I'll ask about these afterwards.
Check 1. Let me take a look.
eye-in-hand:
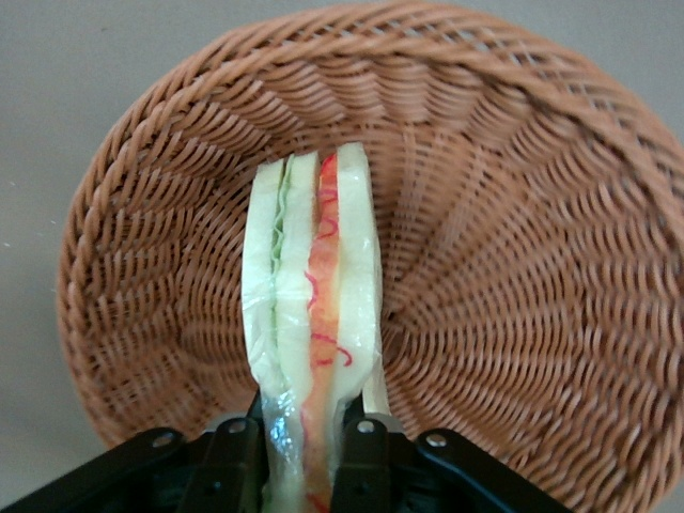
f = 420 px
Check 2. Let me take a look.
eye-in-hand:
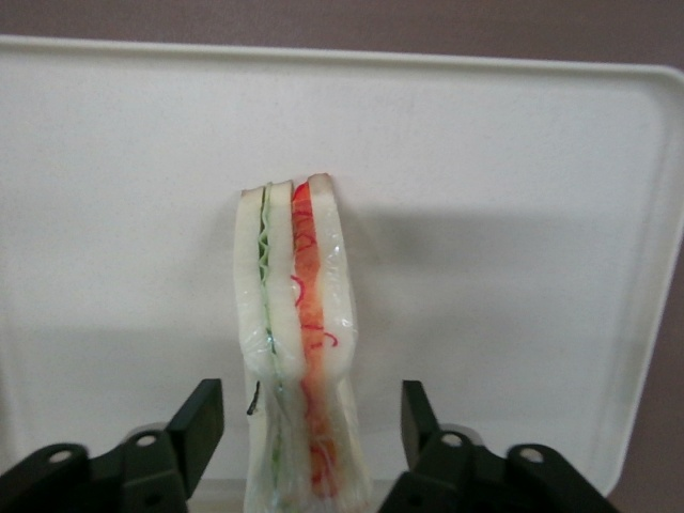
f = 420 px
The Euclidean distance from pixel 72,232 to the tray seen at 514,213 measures 22.9cm.
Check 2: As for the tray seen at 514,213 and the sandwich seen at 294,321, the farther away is the tray.
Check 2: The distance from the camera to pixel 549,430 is 25.3cm.
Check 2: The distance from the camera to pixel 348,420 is 15.6cm.
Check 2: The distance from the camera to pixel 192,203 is 21.0cm.
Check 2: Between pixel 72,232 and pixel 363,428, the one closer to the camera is pixel 72,232.
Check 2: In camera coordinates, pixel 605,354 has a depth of 23.9cm.
